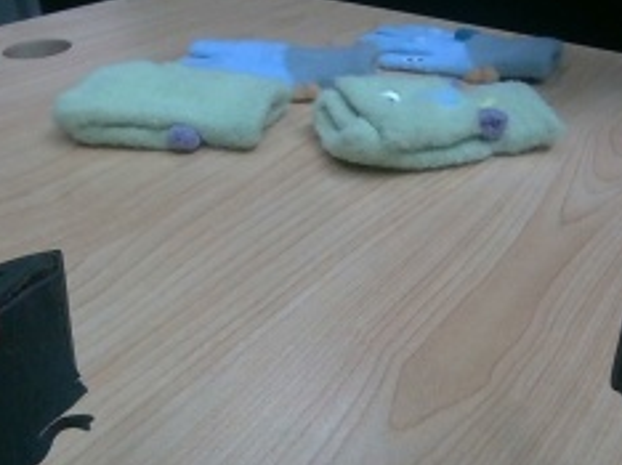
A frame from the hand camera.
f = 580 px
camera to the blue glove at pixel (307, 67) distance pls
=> The camera is 34.9 cm from the blue glove at pixel (307, 67).
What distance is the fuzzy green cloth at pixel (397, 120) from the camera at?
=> The camera is 25.8 cm from the fuzzy green cloth at pixel (397, 120).
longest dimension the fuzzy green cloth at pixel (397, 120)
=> Roughly 12.1 cm at its longest.
